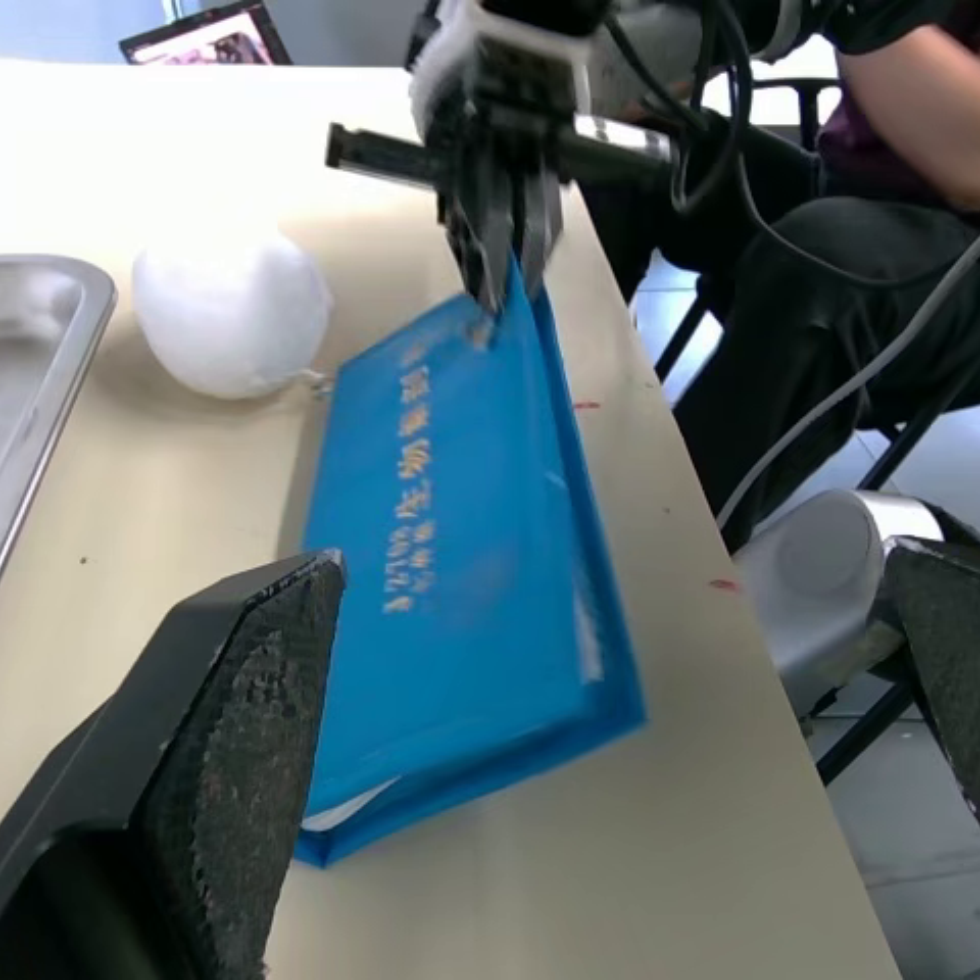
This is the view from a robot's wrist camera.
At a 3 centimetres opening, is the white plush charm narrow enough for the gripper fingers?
no

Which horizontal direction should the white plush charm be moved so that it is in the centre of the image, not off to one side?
right

